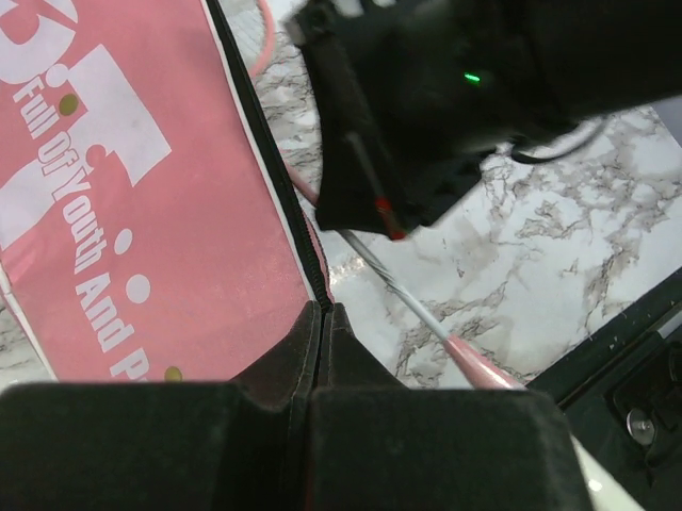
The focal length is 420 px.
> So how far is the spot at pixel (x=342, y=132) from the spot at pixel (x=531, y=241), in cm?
about 28.9 centimetres
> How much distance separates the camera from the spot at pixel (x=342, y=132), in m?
about 0.182 metres
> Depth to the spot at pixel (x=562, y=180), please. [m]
about 0.447 metres
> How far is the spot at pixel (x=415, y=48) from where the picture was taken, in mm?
about 137 millimetres
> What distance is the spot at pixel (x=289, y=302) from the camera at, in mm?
about 151 millimetres
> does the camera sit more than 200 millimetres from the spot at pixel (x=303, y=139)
yes
